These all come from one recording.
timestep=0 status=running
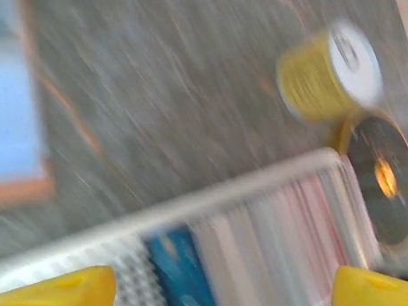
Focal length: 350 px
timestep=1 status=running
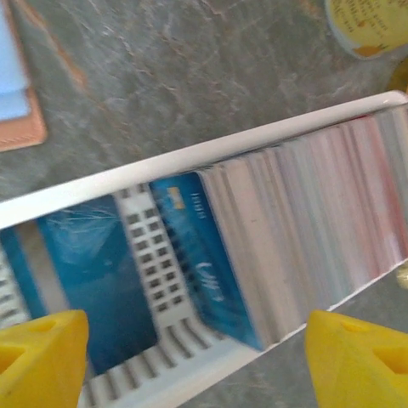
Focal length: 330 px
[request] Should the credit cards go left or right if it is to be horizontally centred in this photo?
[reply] left
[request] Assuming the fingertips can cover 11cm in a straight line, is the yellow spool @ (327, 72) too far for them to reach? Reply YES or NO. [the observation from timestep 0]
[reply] YES
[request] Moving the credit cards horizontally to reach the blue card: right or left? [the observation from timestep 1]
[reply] left
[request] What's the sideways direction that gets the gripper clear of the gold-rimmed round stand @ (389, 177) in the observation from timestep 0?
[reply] left
